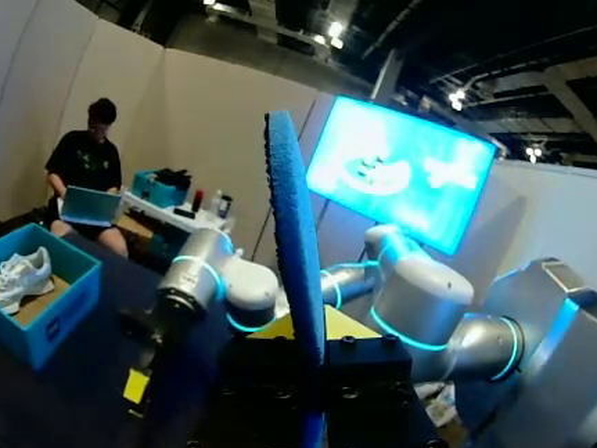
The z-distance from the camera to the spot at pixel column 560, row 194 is 198.9 cm.
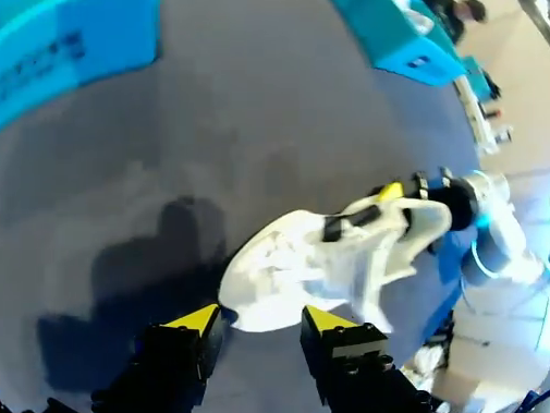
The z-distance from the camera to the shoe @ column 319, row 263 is 20.5 cm.
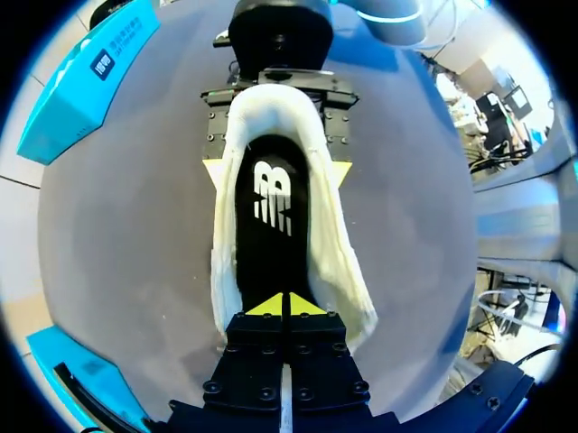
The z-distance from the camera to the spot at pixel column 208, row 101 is 12.6 cm.
